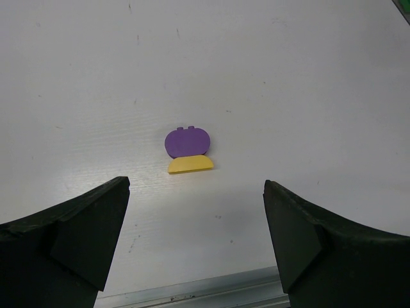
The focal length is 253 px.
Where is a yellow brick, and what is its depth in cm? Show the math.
Location: (190, 164)
Opposite edges: (168, 166), (212, 161)
Span in the image = √((212 - 168)² + (166 - 161)²) = 44 px
Real span ≈ 6.1 cm
Depth = focal length × real span / span in the image = 253 × 6.1 / 44 = 35.1 cm
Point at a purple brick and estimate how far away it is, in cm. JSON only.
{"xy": [187, 142], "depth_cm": 34.9}
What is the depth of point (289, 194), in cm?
11.5
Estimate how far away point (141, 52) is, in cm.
39.5
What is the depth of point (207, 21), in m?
0.413
